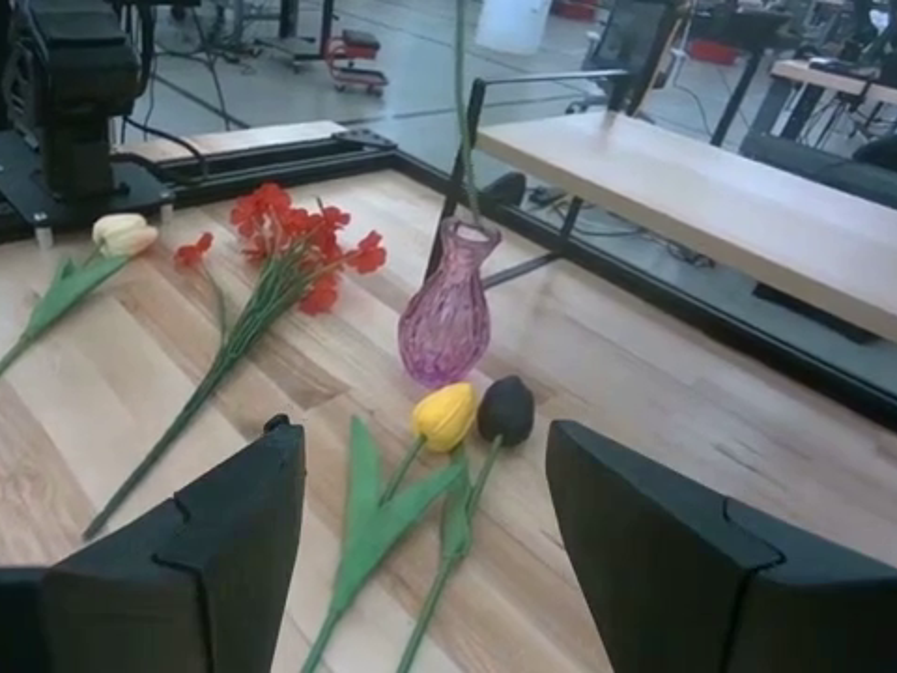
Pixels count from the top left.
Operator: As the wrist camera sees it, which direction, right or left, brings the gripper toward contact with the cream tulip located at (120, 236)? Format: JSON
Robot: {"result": "left"}
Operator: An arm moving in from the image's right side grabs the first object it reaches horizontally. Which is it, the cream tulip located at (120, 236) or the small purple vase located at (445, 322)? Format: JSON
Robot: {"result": "the small purple vase"}
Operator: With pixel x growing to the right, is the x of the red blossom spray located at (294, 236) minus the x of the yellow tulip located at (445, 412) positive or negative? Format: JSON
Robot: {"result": "negative"}
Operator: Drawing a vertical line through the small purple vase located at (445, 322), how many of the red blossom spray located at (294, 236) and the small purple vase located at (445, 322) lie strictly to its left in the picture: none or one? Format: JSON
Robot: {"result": "one"}
